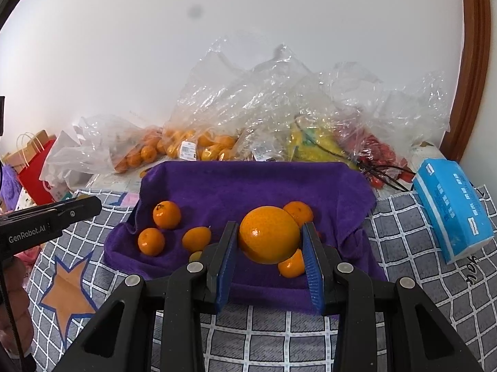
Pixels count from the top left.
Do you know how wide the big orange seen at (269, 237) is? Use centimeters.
3.3 cm
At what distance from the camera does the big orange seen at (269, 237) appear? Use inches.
4.1 in
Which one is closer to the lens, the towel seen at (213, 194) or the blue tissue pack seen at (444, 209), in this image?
The blue tissue pack
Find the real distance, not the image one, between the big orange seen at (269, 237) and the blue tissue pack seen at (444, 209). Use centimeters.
26.6 cm
